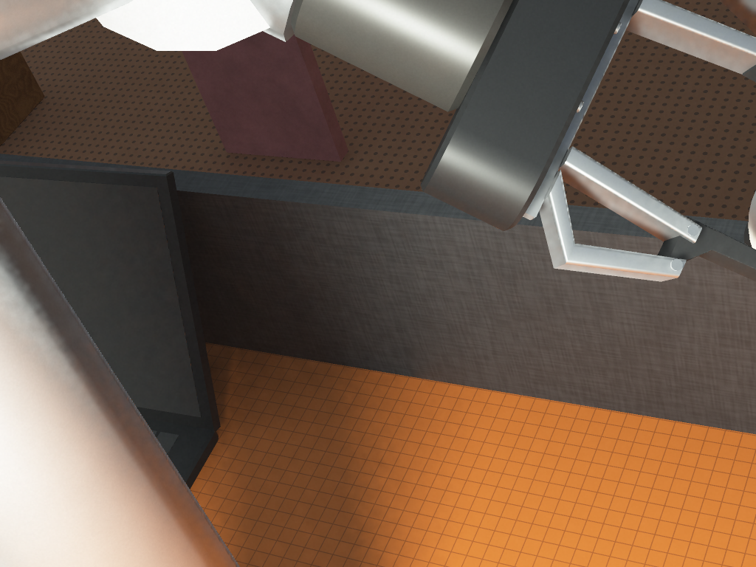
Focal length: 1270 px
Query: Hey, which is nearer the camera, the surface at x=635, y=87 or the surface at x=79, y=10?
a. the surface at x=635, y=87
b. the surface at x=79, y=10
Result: b. the surface at x=79, y=10
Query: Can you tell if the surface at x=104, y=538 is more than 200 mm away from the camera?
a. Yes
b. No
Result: a. Yes
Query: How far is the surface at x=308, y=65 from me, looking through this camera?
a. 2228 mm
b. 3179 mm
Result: a. 2228 mm
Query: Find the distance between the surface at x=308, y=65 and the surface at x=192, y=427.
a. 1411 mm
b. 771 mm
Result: a. 1411 mm
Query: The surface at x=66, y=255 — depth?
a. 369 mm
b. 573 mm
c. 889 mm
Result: c. 889 mm
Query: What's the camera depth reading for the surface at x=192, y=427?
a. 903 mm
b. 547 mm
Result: a. 903 mm
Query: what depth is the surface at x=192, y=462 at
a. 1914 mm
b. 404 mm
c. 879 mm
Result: c. 879 mm
